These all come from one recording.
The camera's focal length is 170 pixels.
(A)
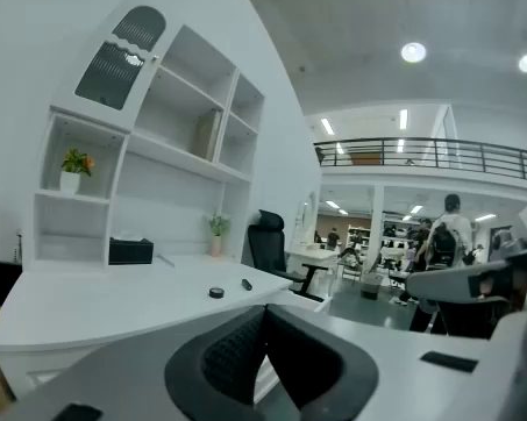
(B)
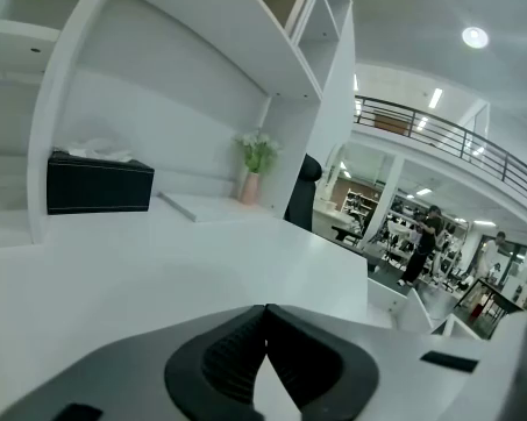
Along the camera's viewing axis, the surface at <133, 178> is 312 mm out.
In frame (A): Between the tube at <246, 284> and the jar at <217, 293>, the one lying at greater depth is the tube.
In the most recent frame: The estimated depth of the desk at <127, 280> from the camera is 161 mm.
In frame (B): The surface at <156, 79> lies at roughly 374 mm from the camera.
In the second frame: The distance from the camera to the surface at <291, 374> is 70 mm.
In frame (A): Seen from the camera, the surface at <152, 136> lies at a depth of 781 mm.
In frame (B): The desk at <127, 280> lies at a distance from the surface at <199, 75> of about 585 mm.
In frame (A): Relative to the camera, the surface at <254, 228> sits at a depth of 1409 mm.
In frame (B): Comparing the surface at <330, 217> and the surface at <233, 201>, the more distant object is the surface at <330, 217>.
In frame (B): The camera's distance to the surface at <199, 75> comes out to 462 mm.
